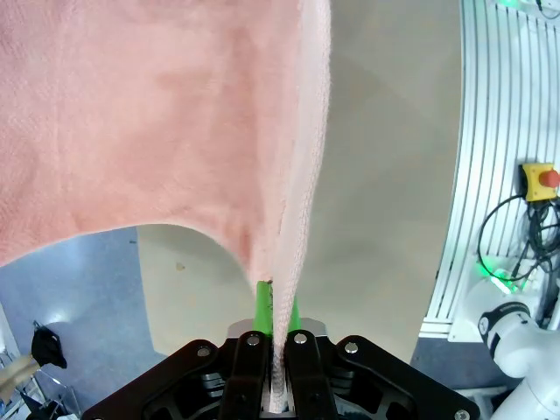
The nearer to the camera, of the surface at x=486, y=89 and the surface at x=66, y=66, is the surface at x=66, y=66.
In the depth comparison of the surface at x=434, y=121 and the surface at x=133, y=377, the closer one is the surface at x=434, y=121.
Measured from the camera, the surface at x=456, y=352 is 155.7 centimeters away.
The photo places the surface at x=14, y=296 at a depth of 221.0 centimeters.
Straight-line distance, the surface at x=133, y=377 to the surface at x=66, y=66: 237.6 centimeters.
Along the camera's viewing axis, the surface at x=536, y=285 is 56.8 centimeters out.
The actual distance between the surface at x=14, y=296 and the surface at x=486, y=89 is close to 357.2 centimeters.
